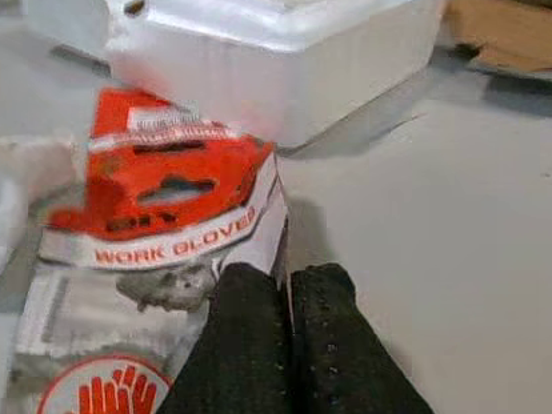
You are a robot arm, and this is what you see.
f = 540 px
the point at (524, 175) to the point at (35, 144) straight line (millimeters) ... 133
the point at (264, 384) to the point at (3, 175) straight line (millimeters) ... 82
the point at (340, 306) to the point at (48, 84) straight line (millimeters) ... 155
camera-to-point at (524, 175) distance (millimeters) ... 160
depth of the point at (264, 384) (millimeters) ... 64
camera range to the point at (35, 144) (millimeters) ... 125
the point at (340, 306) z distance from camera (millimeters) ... 88
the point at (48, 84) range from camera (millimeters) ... 194
